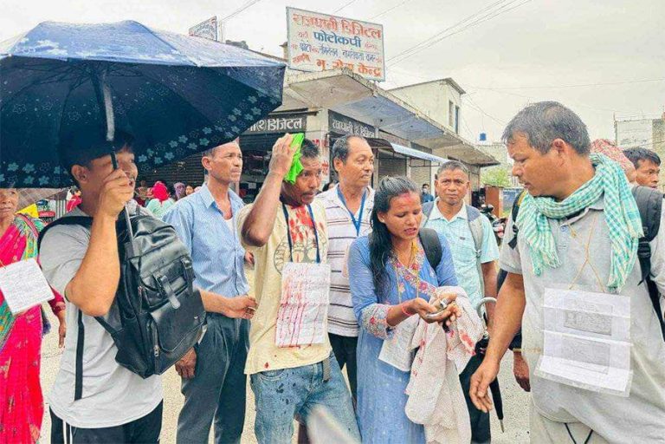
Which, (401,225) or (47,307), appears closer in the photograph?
(401,225)

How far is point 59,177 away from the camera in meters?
1.85

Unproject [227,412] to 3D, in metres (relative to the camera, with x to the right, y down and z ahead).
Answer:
(-0.60, 1.08, 2.54)

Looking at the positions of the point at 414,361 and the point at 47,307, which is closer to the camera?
the point at 414,361

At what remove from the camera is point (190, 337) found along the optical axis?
5.20 ft

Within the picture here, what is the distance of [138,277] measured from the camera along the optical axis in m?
1.43

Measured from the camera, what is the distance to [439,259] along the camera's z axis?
218 centimetres

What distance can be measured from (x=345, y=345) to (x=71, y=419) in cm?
141

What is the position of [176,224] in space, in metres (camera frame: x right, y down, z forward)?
(-0.85, 0.01, 2.44)

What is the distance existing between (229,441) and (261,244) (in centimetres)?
133

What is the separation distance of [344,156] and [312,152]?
1.94 feet

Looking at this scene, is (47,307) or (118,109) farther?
(47,307)

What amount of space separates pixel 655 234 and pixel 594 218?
0.19 meters

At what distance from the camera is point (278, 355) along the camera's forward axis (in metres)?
1.95

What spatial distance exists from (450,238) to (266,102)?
183cm

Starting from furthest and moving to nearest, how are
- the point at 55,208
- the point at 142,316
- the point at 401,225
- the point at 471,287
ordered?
the point at 55,208, the point at 471,287, the point at 401,225, the point at 142,316

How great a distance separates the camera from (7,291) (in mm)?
1812

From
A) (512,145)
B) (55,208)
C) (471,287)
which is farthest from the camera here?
(55,208)

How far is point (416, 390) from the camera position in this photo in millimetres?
1912

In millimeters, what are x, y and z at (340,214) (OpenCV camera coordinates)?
(49, -44, 2676)

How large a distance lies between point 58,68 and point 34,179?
453 millimetres

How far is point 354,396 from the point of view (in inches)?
103

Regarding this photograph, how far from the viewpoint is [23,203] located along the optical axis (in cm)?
257
